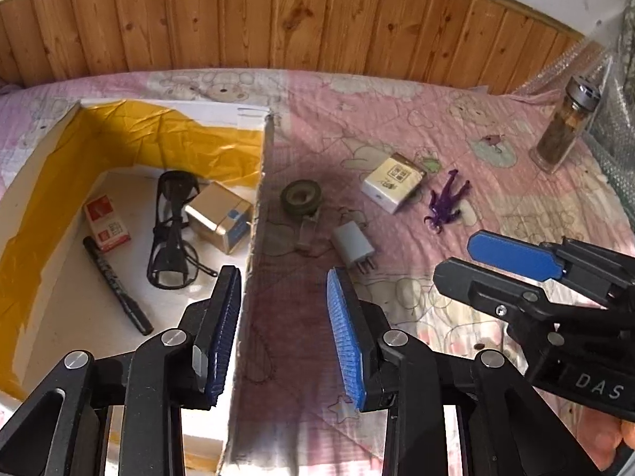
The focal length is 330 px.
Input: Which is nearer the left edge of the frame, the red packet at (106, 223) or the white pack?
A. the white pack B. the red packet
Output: B
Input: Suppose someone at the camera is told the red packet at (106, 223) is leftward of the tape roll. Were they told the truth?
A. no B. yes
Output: B
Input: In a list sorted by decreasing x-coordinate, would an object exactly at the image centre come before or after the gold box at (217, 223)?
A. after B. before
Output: B
